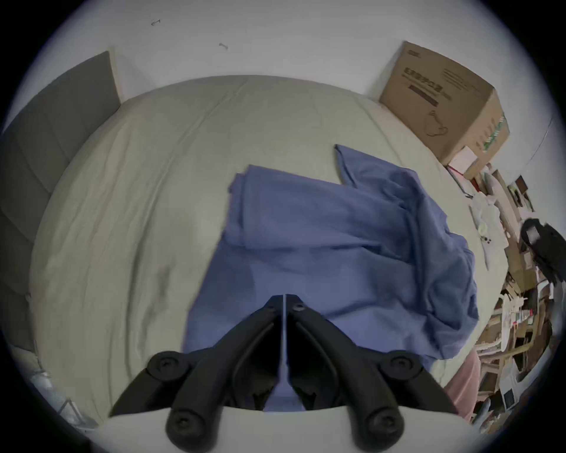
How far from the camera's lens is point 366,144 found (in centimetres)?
34.1

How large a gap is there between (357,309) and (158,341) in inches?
8.46

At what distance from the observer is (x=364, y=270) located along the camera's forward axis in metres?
0.18

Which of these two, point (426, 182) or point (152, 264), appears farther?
point (426, 182)

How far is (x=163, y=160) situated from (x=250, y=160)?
0.15 m

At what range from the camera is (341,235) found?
198mm

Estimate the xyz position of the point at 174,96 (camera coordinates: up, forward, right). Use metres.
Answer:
(0.451, 0.380, -0.377)

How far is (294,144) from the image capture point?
283 millimetres

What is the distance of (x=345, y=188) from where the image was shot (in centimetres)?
23.0

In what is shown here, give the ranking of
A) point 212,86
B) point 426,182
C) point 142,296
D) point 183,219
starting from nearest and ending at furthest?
point 142,296 → point 183,219 → point 426,182 → point 212,86

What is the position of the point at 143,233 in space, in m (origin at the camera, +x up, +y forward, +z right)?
(-0.008, 0.162, -0.175)

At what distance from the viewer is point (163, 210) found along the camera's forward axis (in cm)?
18.1

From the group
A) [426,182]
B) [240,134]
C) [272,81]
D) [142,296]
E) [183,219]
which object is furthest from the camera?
[272,81]

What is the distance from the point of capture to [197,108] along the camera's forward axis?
12.84 inches

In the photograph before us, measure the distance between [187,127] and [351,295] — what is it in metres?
0.41

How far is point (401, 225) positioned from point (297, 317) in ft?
0.75

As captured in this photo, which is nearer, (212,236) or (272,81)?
(212,236)

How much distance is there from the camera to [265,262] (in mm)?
172

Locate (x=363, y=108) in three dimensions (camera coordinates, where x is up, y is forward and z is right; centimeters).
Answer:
(47.6, 51.7, 32.3)

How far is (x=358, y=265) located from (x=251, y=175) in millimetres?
179

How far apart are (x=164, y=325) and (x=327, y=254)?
0.19 m

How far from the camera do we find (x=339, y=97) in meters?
0.54

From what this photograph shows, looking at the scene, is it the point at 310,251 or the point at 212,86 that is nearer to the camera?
the point at 310,251
